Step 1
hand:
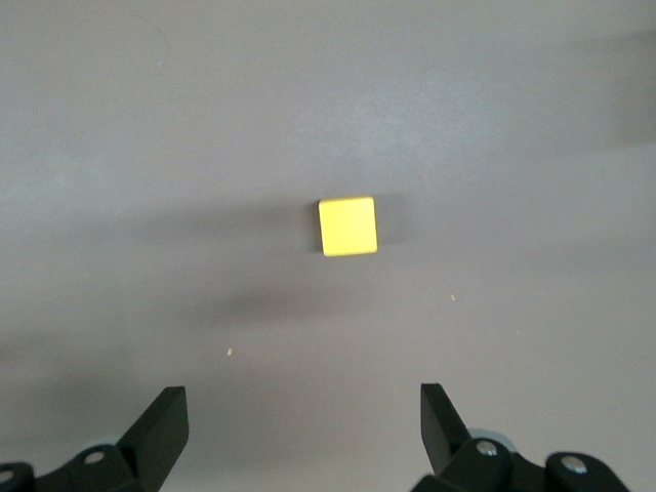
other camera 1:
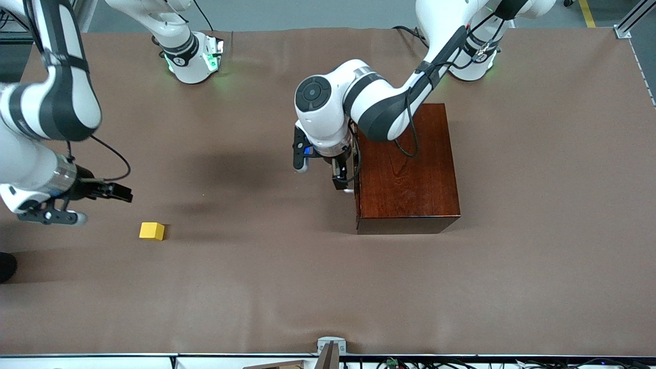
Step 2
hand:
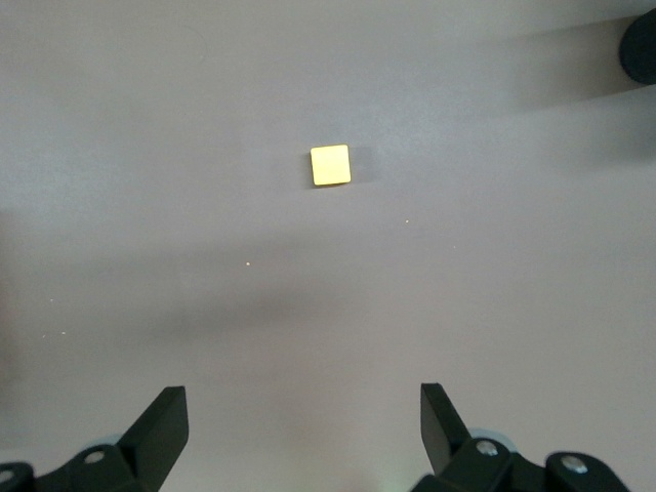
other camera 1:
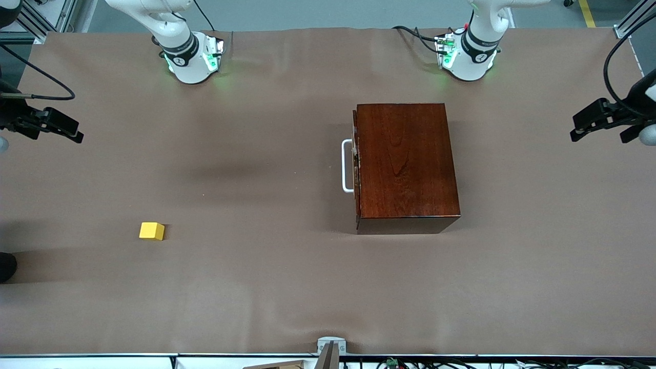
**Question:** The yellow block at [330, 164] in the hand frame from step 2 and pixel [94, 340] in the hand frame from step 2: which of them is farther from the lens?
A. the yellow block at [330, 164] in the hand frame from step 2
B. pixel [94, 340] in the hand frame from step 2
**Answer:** B

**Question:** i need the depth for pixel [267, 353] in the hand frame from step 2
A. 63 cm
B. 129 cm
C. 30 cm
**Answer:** A

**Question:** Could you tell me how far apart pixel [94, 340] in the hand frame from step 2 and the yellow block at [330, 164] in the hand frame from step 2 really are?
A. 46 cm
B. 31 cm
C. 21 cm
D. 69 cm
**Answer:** A

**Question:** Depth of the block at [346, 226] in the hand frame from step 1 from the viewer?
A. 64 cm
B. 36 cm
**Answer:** B

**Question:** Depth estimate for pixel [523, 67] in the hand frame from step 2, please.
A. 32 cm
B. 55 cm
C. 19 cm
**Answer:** B

